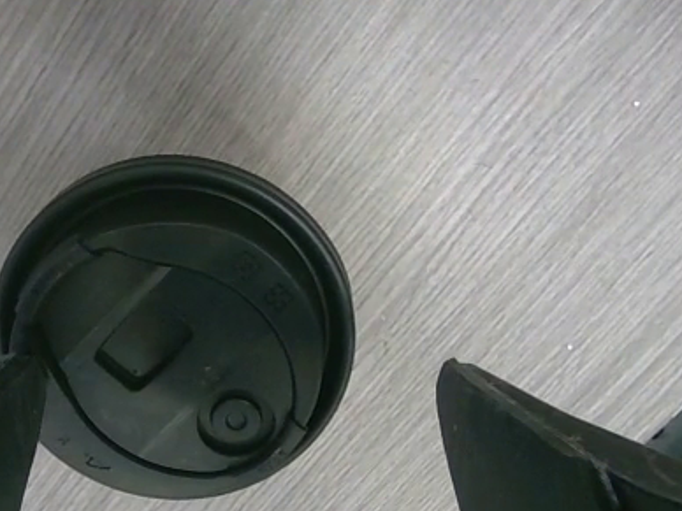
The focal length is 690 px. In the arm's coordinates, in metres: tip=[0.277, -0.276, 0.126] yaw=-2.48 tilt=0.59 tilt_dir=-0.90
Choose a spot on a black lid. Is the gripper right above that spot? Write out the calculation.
Black lid: at (176, 294)
Spot straight below the gripper: (239, 362)
Offset right in the image ≈ -0.014 m
Offset up in the image ≈ 0.016 m
Image right, in the arm's axes = (cos(yaw), sin(yaw)) = (cos(-2.48), sin(-2.48)) = (-0.789, -0.614)
Image up, in the arm's axes = (-sin(yaw), cos(yaw)) = (0.614, -0.789)
Move = offset right * image right + offset up * image up = -0.014 * (-0.789, -0.614) + 0.016 * (0.614, -0.789) = (0.021, -0.004) m
Target = tip + move = (0.277, -0.276) + (0.021, -0.004) = (0.298, -0.280) m
Distance to move = sqrt(0.021^2 + (-0.004)^2) = 0.021 m
Lined up (within 0.02 m)? 0.021 >= 0.02, so no
